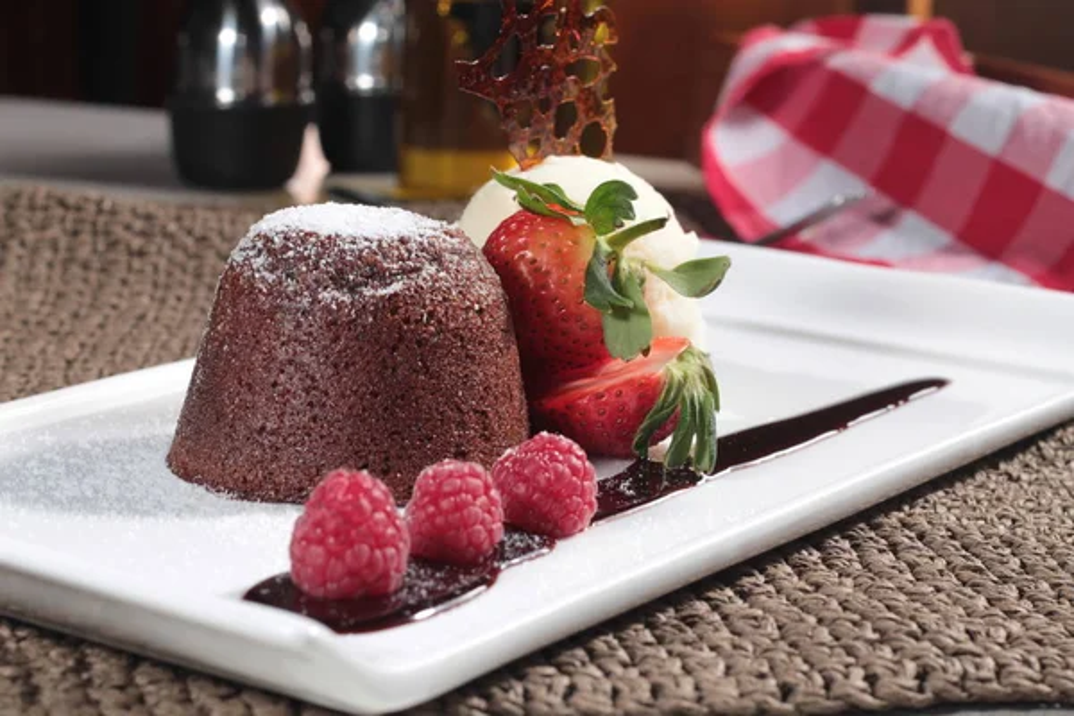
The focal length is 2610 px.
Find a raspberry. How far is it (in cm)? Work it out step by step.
Location: (349, 539)
Edge pixels: (339, 598), (362, 471)
Size in pixels = √((362 − 339)² + (598 − 471)²) = 129 px
Real size ≈ 2.2 cm
Distance from the camera = focal length × real size / size in pixels = 2610 × 2.2 / 129 = 44.5 cm
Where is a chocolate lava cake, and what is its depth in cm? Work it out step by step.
Location: (348, 355)
Edge pixels: (179, 416), (505, 305)
Size in pixels = √((505 − 179)² + (416 − 305)²) = 344 px
Real size ≈ 6.8 cm
Distance from the camera = focal length × real size / size in pixels = 2610 × 6.8 / 344 = 51.6 cm
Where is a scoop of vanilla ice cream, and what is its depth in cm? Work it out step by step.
Location: (643, 247)
Edge pixels: (489, 181), (700, 308)
Size in pixels = √((700 − 489)² + (308 − 181)²) = 246 px
Real size ≈ 5.6 cm
Distance from the camera = focal length × real size / size in pixels = 2610 × 5.6 / 246 = 59.4 cm
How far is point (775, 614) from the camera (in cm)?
46.0
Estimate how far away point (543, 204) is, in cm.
55.1
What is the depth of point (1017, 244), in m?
0.77
